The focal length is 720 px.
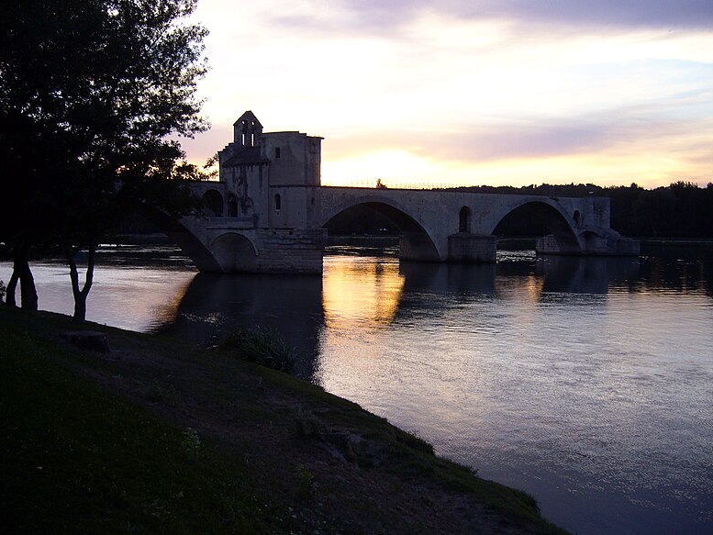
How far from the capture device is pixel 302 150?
4767 centimetres

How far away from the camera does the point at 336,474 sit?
8641mm

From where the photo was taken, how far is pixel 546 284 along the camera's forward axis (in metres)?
45.8

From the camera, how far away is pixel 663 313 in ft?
104

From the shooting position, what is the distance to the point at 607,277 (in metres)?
50.8

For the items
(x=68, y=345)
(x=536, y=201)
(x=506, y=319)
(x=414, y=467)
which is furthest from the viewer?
(x=536, y=201)

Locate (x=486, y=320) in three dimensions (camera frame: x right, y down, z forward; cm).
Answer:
(527, 215, 2894)

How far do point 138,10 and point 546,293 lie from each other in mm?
28598

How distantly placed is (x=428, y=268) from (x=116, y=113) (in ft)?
139

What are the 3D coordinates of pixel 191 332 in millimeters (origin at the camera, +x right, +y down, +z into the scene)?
(-5555, 2191, 24112)

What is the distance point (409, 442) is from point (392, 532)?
148 inches

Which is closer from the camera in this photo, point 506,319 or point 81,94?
point 81,94

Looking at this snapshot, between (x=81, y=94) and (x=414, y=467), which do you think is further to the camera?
(x=81, y=94)

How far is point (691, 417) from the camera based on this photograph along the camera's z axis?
48.9 feet

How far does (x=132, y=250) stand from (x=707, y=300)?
5601 cm

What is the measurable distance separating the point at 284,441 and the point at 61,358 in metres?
3.38

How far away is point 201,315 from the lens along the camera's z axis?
2865 centimetres

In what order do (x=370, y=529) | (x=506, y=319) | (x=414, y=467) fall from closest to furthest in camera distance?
(x=370, y=529) → (x=414, y=467) → (x=506, y=319)

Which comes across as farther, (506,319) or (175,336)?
(506,319)

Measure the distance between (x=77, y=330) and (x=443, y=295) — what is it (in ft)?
87.2

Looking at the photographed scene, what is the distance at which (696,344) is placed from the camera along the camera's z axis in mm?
23792

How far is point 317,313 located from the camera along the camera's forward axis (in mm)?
30115

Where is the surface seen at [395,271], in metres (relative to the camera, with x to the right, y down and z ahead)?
(2.95, 0.28, 54.87)
